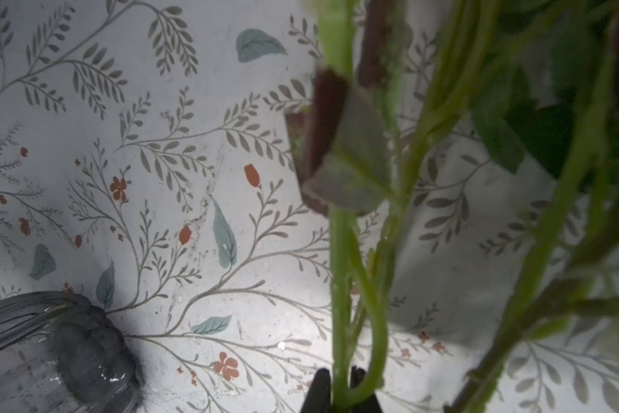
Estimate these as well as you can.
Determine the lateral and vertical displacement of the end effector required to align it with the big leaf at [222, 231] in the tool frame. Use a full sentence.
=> It's 59 millimetres left and 29 millimetres up in the gripper's frame.
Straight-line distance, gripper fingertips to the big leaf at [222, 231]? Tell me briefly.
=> That's about 85 millimetres.
